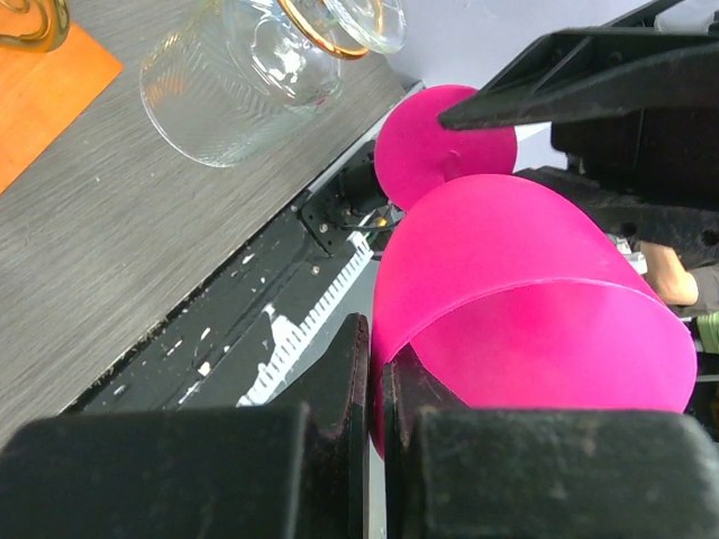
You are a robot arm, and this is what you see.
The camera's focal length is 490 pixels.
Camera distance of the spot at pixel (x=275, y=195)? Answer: 57.4 cm
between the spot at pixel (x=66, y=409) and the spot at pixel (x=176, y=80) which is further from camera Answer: the spot at pixel (x=66, y=409)
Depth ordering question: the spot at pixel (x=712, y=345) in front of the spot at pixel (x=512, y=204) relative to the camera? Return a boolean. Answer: false
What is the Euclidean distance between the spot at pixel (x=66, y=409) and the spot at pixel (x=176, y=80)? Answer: 30.5 cm
